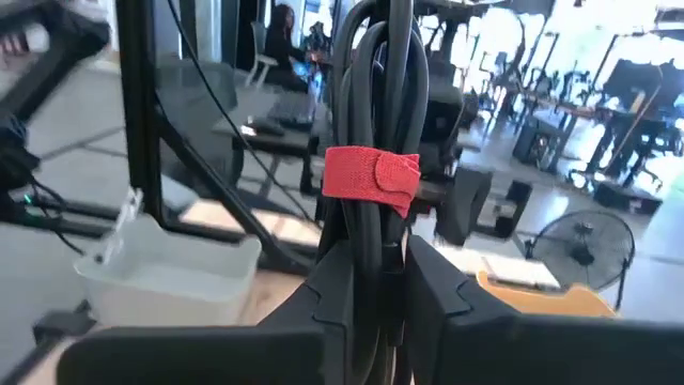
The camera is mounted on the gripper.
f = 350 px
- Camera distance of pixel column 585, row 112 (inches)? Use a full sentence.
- In camera coordinates, pixel column 585, row 112 has a depth of 155 in.
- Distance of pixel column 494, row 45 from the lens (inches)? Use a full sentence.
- From where the picture was taken, pixel column 494, row 45 is about 181 in away.
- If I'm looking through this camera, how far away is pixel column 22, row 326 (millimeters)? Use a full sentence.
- The depth of pixel column 22, row 326 is 404 mm.
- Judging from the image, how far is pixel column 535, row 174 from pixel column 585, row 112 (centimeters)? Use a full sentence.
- The 3D distance between pixel column 535, row 174 and pixel column 585, row 112 comes to 86 cm.
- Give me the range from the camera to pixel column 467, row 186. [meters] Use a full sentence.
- In this image, the depth of pixel column 467, row 186 is roughly 0.25 m.
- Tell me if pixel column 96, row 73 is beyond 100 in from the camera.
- yes
